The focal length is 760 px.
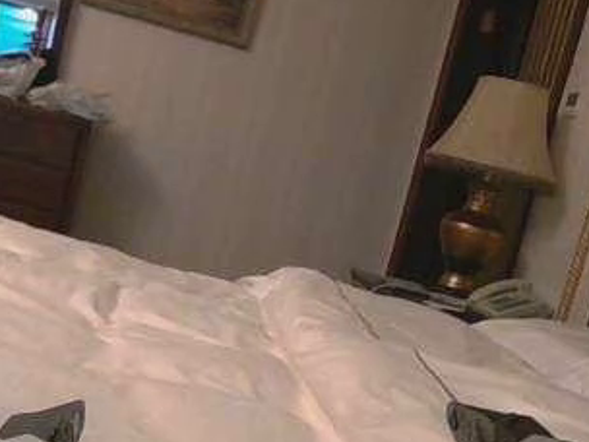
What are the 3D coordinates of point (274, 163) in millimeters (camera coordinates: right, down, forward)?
(-108, -285, 3825)

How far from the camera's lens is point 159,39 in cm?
363.1

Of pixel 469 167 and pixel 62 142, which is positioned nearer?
pixel 469 167

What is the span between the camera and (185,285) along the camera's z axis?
5.392 feet

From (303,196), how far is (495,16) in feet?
4.203

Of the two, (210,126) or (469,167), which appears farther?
(210,126)

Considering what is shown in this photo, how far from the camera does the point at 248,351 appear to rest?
3.623ft

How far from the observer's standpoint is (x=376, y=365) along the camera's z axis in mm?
999

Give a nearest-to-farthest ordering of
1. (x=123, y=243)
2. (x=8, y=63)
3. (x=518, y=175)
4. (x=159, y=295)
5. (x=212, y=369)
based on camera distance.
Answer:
1. (x=212, y=369)
2. (x=159, y=295)
3. (x=518, y=175)
4. (x=8, y=63)
5. (x=123, y=243)

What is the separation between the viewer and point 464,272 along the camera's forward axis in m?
2.630

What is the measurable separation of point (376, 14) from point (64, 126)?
65.90 inches

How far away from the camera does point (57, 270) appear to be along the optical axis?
1.313 meters

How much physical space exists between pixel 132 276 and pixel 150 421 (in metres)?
0.836

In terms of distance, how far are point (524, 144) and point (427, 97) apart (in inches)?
59.92

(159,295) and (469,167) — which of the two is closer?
(159,295)

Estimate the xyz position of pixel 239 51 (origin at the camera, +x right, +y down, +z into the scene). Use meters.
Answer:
(-0.274, -0.827, 3.718)

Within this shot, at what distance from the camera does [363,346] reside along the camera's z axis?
1090mm

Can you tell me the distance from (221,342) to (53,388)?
426 mm

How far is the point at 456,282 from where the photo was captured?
262.1 centimetres

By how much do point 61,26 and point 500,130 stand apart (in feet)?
6.916

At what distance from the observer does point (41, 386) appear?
75.3cm

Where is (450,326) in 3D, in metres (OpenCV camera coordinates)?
(0.315, 0.216, 1.569)

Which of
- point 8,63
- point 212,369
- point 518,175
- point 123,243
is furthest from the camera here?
point 123,243
